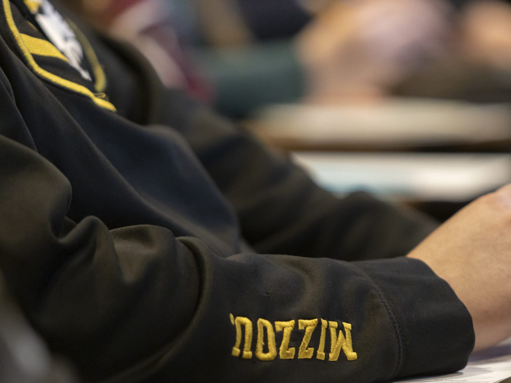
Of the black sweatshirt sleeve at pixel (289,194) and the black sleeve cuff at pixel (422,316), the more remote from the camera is the black sweatshirt sleeve.
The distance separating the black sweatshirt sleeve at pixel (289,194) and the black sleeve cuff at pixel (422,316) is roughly thirty centimetres.
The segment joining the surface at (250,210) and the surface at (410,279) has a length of twenty-eight centimetres.
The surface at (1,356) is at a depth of fifty-nine centimetres.
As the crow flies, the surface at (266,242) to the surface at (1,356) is forty-four centimetres.
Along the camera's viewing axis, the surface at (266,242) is one hundred one centimetres out.
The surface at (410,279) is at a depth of seventy-seven centimetres.
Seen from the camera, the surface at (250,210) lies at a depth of one hundred centimetres.
